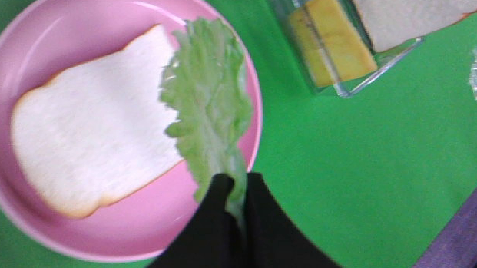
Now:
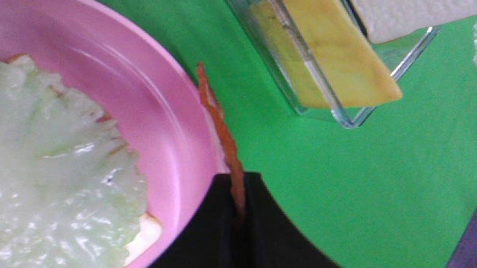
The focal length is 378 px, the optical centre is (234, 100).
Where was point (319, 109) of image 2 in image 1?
[328, 86]
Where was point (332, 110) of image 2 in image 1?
[334, 84]
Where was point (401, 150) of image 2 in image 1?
[399, 136]
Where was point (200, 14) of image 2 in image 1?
[255, 18]
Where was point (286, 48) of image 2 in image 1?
[308, 41]
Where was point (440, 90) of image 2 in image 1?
[437, 97]
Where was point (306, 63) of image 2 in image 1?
[319, 50]
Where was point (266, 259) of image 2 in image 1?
on the gripper
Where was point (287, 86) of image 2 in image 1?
[310, 70]
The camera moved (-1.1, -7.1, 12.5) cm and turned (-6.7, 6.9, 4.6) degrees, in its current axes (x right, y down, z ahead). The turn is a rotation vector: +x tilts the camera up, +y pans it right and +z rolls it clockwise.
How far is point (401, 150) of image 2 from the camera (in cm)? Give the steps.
Match in image 1: (399, 136)
Lens distortion: small
Without the rotation = (399, 136) rotated by (6.7, -6.9, -4.6) degrees = (347, 80)
Shift in y = 80 - 150 = -70 px
Pixels from centre = 80 - 100 = -20 px
Depth = (focal length · move down - pixels from centre · move ahead) / shift = (378 · (-7.1) - (-20) · 12.5) / (-70) = (-2683.8 - (-250)) / (-70) = -2433.8 / (-70) = 34.8 cm
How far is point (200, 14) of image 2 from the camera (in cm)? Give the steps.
Match in image 1: (255, 18)
Lens distortion: small
Without the rotation = (255, 18) rotated by (6.7, -6.9, -4.6) degrees = (201, -30)
Shift in y = -30 - 14 = -44 px
Pixels from centre = -30 - 100 = -130 px
Depth = (focal length · move down - pixels from centre · move ahead) / shift = (378 · (-7.1) - (-130) · 12.5) / (-44) = (-2683.8 - (-1625)) / (-44) = -1058.8 / (-44) = 24.1 cm
